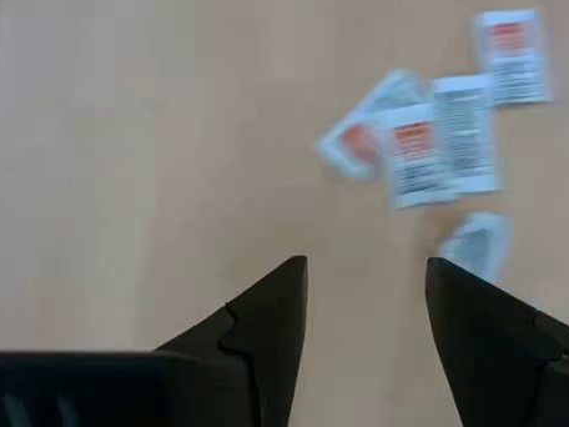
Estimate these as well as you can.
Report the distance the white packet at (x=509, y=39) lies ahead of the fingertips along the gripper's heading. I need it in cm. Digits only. 14.9
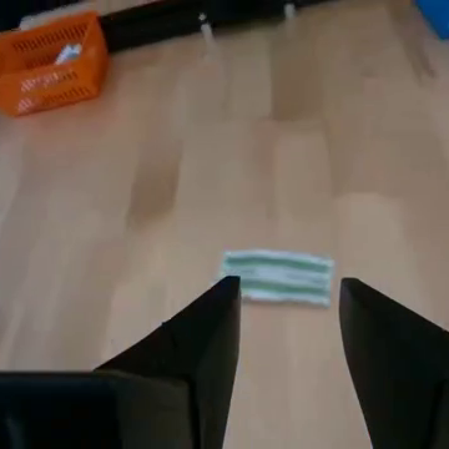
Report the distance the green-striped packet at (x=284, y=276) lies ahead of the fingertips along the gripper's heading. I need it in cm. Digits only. 17.3
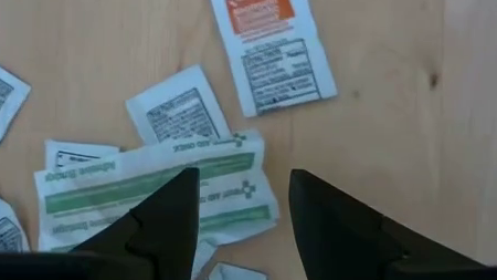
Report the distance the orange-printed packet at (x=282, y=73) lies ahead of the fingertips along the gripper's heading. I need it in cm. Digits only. 2.7
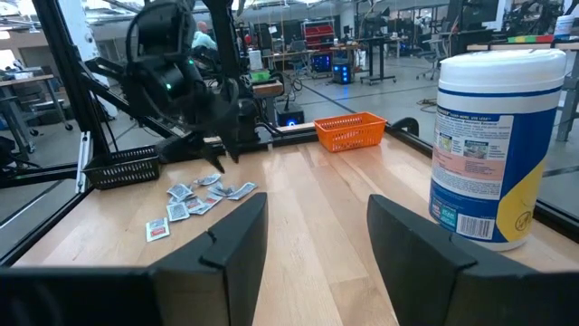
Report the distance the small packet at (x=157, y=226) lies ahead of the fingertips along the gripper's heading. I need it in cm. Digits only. 29.7
